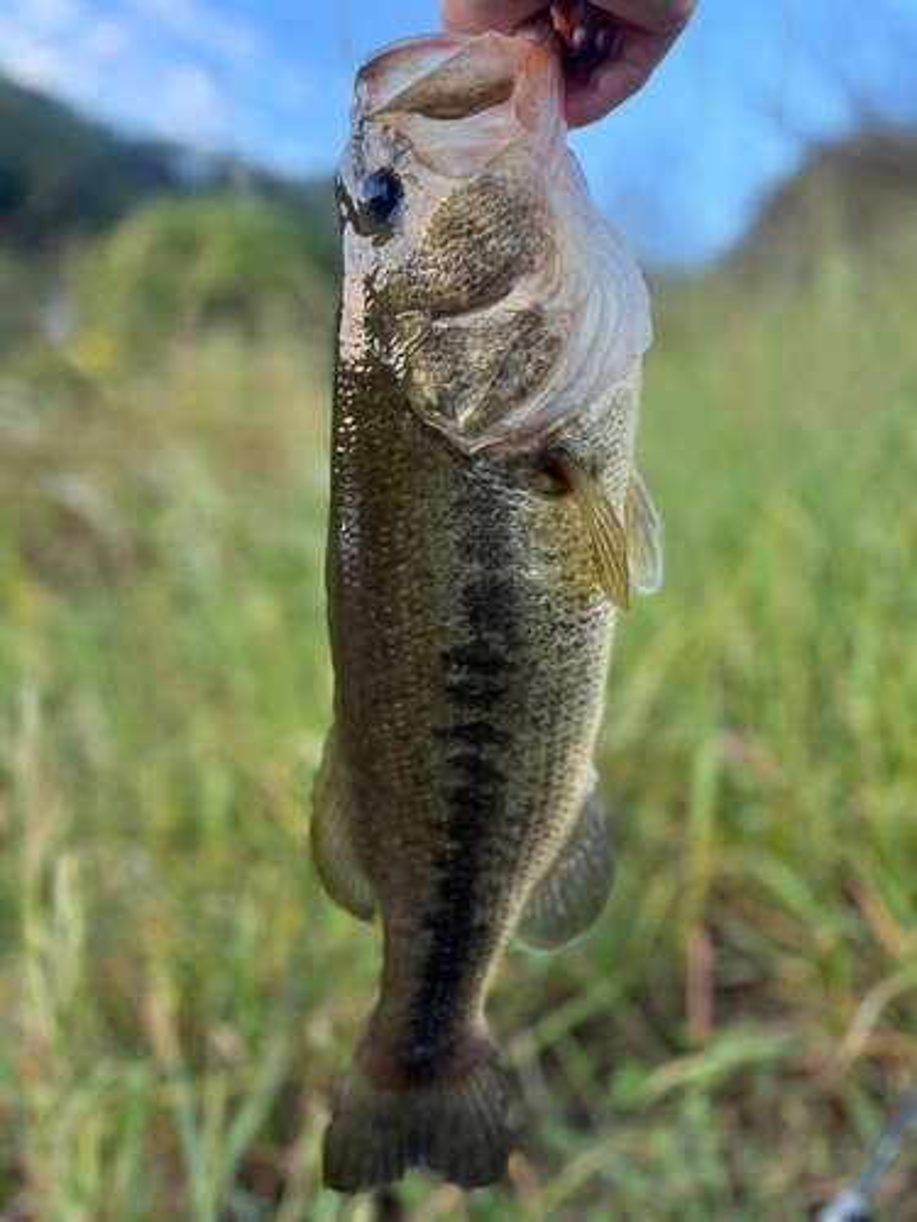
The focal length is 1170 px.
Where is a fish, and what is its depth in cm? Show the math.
Location: (468, 568)
Edges: (438, 1174), (497, 40)
Span in pixels = sqrt((497 - 438)^2 + (1174 - 40)^2) = 1136 px
Real span: about 35.0 cm
Depth = focal length * real span / span in pixels = 1170 * 35.0 / 1136 = 36.0 cm
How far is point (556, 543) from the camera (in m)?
0.354
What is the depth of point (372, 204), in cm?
36.4
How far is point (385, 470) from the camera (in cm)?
34.7
